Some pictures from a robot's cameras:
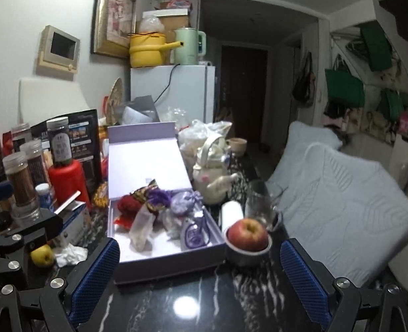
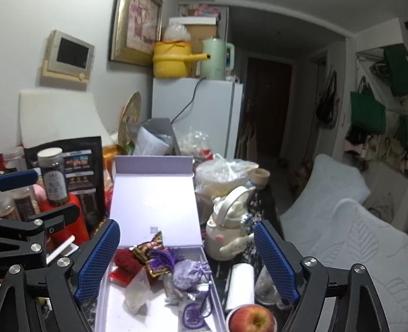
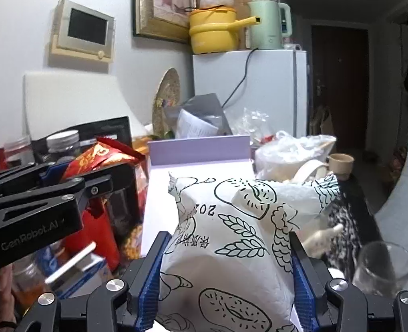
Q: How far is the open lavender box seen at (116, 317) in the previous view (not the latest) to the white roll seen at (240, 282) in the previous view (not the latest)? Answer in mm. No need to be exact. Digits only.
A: 275
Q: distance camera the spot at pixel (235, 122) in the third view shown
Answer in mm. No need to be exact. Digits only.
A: 816
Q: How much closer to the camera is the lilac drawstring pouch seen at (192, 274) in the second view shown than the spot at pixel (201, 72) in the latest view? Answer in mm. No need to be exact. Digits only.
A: 762
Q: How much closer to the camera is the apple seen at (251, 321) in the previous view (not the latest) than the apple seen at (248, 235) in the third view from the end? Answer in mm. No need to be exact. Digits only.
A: 114
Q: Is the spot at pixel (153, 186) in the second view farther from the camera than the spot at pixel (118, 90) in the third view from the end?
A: no
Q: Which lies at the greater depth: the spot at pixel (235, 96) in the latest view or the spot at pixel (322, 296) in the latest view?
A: spot at pixel (235, 96) in the latest view
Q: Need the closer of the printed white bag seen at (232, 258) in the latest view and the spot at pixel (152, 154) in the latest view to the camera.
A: printed white bag seen at (232, 258) in the latest view
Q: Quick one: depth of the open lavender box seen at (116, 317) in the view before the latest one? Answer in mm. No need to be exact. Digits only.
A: 262
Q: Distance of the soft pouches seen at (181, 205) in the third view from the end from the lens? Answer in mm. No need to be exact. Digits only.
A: 422
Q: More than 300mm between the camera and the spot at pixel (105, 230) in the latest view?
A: yes
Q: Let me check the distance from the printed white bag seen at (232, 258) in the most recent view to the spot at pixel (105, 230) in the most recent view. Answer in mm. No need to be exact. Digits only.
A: 398
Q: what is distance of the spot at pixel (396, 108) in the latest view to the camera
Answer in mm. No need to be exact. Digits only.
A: 2285
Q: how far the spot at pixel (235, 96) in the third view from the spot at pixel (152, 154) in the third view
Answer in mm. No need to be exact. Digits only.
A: 638
